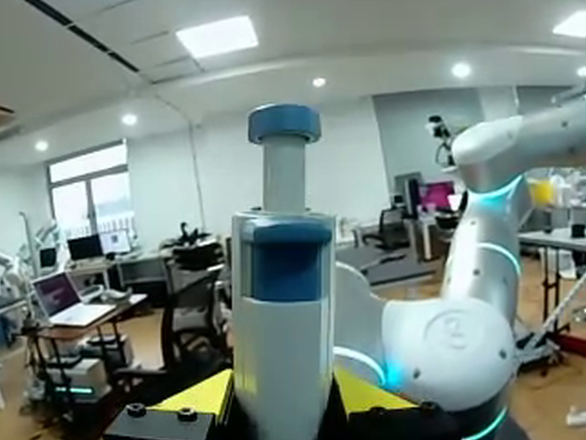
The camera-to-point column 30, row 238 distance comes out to 2.55 m.
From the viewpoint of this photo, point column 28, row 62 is 2.35 m away.
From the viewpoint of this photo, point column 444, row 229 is 4.26 m away.
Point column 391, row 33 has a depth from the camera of 3.36 m.
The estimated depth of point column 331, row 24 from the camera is 3.05 m.
